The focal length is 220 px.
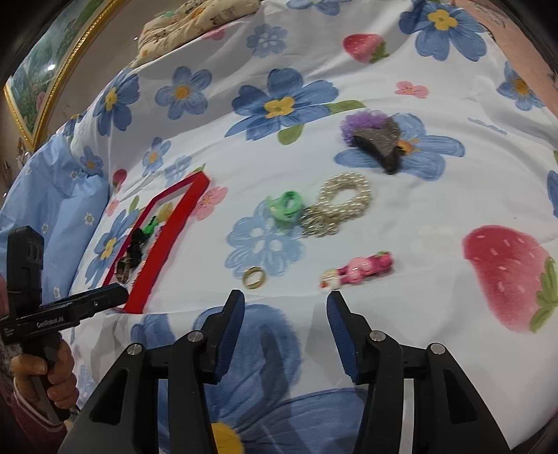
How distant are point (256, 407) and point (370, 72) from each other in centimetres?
62.0

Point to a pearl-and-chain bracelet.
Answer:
[337,204]

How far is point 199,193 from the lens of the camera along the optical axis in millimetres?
368

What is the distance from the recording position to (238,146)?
0.41 meters

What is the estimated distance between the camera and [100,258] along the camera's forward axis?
460mm

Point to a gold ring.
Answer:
(254, 277)

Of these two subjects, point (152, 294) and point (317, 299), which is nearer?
point (317, 299)

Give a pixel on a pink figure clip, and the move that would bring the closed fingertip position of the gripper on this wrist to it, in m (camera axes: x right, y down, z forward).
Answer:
(359,270), offset (0.057, -0.013, 0.026)

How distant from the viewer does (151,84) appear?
1.381 feet

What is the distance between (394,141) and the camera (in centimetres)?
20.1

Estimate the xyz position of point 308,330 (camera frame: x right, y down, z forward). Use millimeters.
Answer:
(17, 61, 136)

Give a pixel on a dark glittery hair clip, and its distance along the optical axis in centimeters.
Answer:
(380, 141), 21.4 centimeters

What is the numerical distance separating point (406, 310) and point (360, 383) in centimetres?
7.6

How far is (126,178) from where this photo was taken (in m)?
0.63

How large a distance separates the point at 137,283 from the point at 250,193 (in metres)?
0.21

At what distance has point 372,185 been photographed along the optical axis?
0.21m

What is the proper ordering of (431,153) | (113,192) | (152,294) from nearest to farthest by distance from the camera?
(431,153) → (152,294) → (113,192)

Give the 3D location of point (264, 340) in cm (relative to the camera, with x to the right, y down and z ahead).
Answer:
(-1.3, 7.1, 14.0)

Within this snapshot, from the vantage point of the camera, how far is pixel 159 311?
22.7 centimetres

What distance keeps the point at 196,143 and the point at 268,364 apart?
56.9 cm

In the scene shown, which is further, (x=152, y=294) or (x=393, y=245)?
(x=152, y=294)
